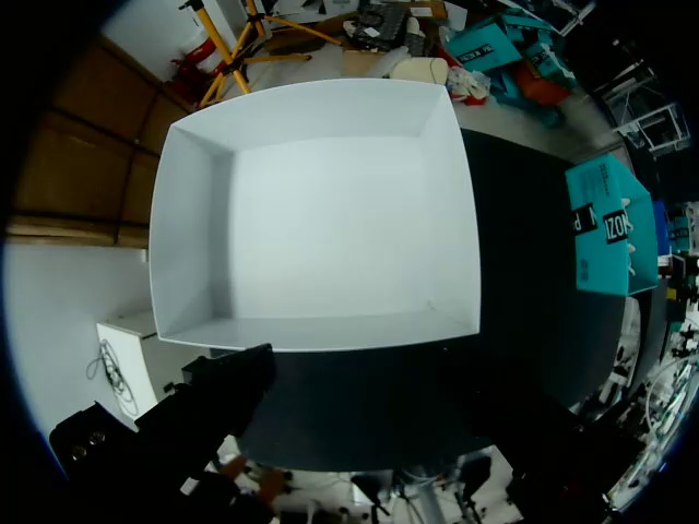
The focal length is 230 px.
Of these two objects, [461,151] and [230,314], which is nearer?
[461,151]

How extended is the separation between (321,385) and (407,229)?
28.8cm

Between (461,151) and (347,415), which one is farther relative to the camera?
(347,415)

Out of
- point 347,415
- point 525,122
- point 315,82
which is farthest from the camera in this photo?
point 525,122

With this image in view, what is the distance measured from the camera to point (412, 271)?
0.346 meters

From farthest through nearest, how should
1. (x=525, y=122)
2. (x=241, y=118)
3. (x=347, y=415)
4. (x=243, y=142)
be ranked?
1. (x=525, y=122)
2. (x=347, y=415)
3. (x=243, y=142)
4. (x=241, y=118)

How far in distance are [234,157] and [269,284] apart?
240 mm

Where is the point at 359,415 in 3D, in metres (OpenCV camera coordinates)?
(0.000, 0.255, 0.349)

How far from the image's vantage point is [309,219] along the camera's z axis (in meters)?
0.340

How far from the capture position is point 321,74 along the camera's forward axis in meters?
0.376

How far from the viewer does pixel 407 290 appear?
0.346m

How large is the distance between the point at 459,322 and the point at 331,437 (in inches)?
12.57

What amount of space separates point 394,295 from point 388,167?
0.202 meters

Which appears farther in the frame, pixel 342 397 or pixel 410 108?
pixel 342 397

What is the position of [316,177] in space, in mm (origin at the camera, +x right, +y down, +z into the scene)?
(-69, -147, 339)

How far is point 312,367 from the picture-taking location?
345 millimetres

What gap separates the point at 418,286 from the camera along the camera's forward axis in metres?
0.346

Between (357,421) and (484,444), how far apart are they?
0.320m

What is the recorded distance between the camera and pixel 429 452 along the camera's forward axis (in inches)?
13.98

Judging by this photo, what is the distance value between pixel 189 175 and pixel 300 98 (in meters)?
0.209

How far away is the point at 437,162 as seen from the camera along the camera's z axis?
280mm

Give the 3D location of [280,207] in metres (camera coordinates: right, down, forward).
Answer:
(-0.125, -0.099, 0.339)

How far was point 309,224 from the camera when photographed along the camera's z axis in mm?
340
